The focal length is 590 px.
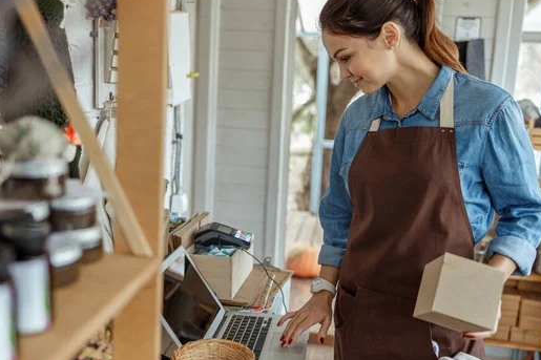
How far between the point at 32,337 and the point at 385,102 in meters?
1.16

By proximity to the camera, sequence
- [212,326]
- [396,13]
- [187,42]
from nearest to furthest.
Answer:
[396,13], [212,326], [187,42]

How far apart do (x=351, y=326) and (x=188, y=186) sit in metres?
1.94

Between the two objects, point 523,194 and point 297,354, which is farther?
point 297,354

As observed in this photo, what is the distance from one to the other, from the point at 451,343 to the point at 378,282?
8.5 inches

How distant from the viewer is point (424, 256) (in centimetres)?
139

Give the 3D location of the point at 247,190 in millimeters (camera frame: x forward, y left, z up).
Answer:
(3360, 131, -60)

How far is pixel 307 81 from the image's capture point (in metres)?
5.45

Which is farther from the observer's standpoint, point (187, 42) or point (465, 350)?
point (187, 42)

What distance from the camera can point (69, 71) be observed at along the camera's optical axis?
1.35 metres

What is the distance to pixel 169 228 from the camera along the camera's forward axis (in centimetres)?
216

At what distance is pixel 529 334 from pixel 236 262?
6.13 ft

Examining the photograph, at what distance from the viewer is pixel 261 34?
3.20 meters

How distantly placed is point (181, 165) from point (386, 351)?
1878mm

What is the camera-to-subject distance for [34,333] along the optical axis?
0.55 meters

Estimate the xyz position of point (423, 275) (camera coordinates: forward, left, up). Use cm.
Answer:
(125, -32, -20)

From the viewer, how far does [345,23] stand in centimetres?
138

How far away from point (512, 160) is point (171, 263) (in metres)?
0.96

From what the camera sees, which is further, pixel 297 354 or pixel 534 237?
pixel 297 354

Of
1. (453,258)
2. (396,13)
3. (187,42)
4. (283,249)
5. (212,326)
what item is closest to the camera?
(453,258)

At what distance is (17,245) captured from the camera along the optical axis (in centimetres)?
55

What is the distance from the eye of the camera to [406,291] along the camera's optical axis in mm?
1413

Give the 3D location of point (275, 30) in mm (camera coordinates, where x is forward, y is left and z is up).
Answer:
(3168, -28, 798)
